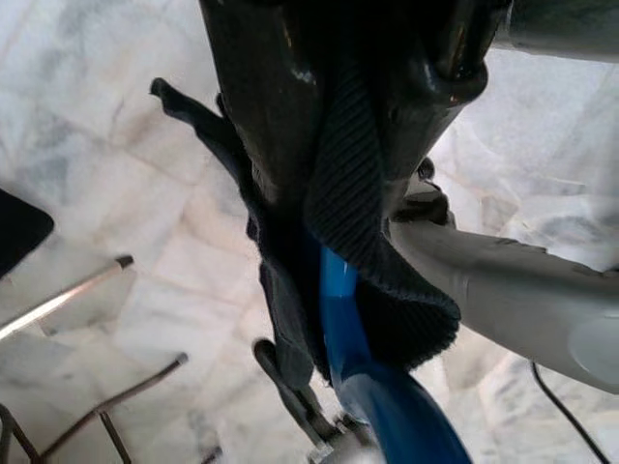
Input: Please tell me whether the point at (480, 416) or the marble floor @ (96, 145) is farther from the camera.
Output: the point at (480, 416)
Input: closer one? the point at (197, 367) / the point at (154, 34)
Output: the point at (154, 34)
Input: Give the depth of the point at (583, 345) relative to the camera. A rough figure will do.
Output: 251 mm
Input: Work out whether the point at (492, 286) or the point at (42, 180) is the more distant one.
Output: the point at (42, 180)
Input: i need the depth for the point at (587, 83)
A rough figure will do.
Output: 822 mm
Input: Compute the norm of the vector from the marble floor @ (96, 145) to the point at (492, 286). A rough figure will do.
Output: 857 mm
